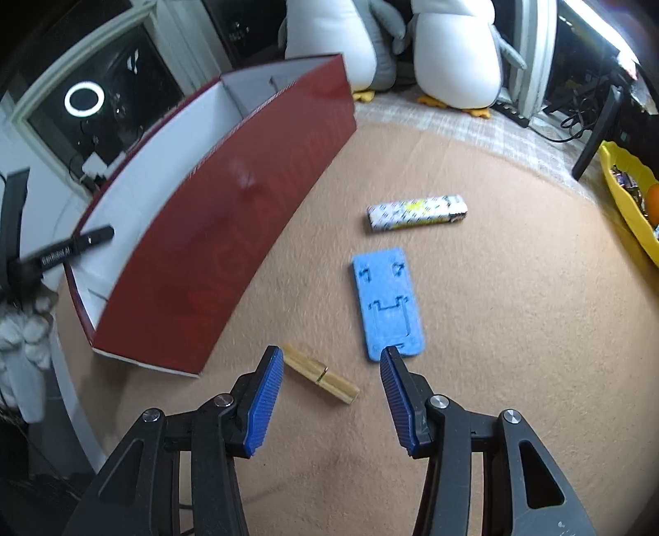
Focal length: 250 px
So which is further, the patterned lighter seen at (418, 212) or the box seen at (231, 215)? The patterned lighter
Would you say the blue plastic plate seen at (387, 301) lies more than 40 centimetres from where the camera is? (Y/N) N
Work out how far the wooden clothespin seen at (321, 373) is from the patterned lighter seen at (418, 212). 14 centimetres
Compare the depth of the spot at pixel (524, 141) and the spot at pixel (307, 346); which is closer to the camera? The spot at pixel (307, 346)
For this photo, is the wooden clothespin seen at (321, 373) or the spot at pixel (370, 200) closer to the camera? The wooden clothespin seen at (321, 373)
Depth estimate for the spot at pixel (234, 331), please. 19 centimetres
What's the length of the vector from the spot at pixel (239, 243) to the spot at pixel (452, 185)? 19 centimetres
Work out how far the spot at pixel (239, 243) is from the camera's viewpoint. 17 centimetres
